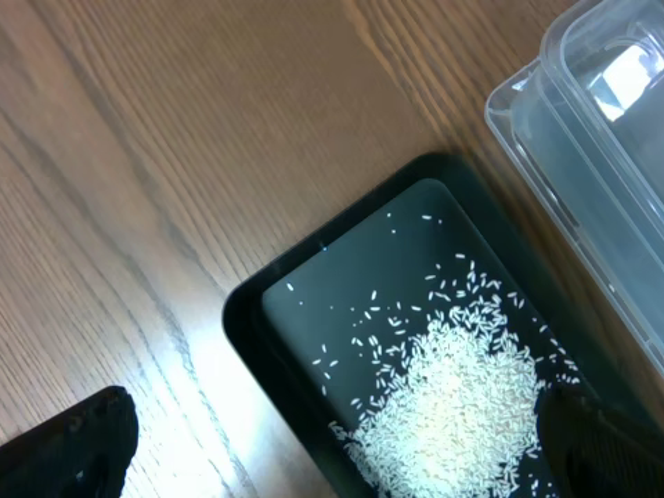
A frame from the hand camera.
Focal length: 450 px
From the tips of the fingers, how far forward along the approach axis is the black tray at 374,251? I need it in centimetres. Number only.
21.8
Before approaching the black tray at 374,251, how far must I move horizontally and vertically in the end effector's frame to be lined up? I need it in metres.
right by 0.030, down by 0.070
